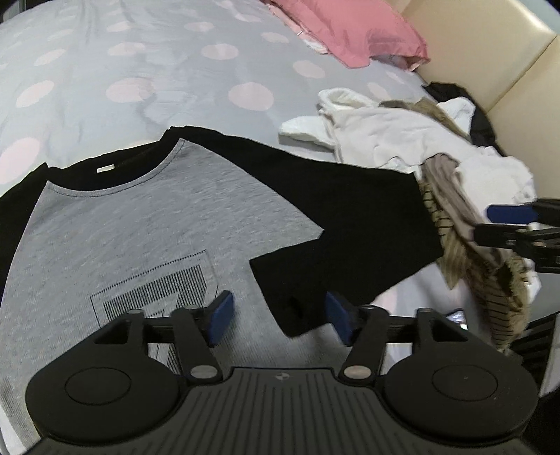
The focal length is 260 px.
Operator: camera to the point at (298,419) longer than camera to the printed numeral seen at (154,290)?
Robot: no
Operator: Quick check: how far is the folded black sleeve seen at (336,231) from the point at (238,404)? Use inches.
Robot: Estimated: 8.8 in.
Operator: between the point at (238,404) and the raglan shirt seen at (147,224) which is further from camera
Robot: The raglan shirt seen at (147,224) is deeper.
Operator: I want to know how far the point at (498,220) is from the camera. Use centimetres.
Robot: The camera is 19.9 cm from the point at (498,220).
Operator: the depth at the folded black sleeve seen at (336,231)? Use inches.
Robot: Estimated at 10.2 in.
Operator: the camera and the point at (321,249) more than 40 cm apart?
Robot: no
